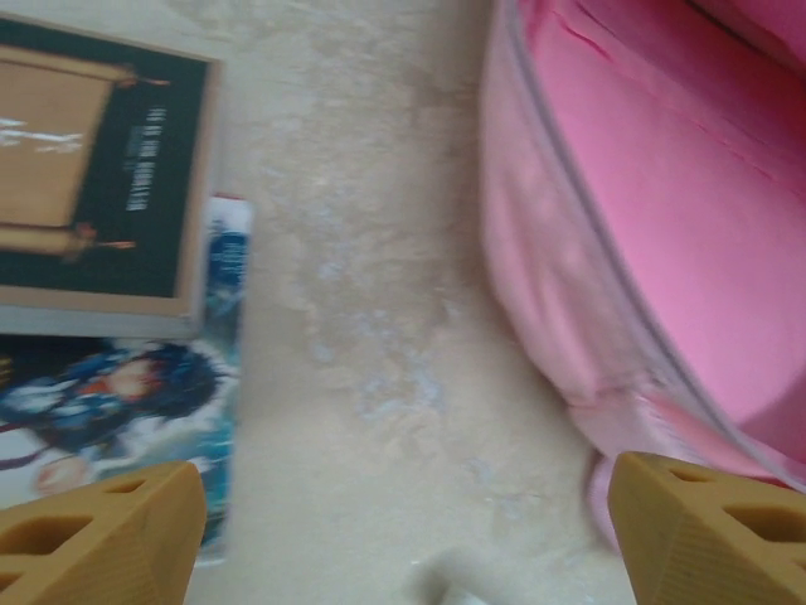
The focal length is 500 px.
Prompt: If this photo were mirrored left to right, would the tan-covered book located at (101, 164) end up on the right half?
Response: Yes

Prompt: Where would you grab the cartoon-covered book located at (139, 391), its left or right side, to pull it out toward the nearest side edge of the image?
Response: Left

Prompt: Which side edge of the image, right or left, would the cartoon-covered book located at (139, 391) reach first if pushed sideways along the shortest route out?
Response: Left

